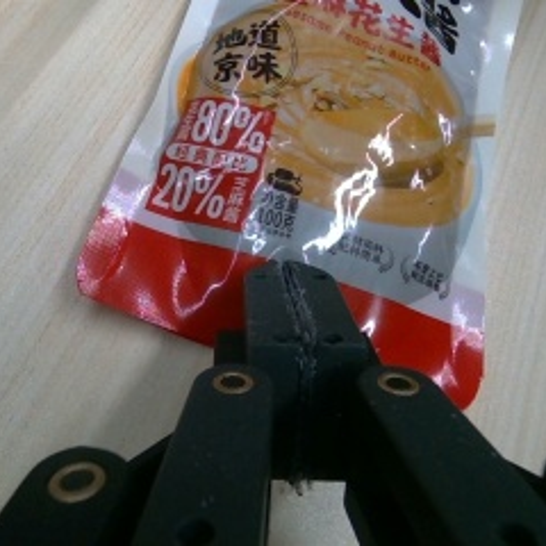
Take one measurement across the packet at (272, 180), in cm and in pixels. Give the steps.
True span: about 9.5 cm
Endpoints: (120, 165), (482, 202)
Span in the image = sqrt((482 - 120)^2 + (202 - 165)^2) = 364 px
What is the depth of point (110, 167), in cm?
12.0
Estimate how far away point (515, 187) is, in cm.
14.0
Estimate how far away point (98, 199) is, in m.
0.117
